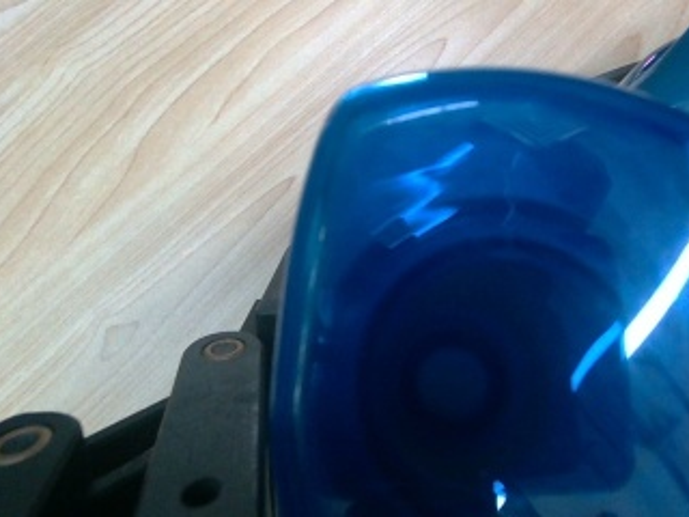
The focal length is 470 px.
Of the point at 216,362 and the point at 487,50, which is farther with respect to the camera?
the point at 487,50

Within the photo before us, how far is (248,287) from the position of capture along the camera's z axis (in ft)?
0.677

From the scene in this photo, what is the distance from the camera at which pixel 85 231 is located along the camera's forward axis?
0.218m

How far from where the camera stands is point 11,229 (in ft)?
0.725

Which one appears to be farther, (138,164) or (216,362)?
(138,164)

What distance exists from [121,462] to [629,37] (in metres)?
0.260

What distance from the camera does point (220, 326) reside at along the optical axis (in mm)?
204

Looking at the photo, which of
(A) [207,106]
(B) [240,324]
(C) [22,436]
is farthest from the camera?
(A) [207,106]

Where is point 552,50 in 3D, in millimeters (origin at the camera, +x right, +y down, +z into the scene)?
(99, -99, 215)

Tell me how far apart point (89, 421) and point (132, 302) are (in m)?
0.051

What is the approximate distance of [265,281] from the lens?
0.206 meters

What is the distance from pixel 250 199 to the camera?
0.214 m

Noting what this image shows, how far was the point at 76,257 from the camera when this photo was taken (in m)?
0.216

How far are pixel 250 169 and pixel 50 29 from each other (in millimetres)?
128

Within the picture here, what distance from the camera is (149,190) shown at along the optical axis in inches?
8.62

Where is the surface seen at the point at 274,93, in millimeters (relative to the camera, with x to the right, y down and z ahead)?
(-33, -78, 223)

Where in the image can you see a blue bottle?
(522, 302)

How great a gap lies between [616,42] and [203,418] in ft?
0.807
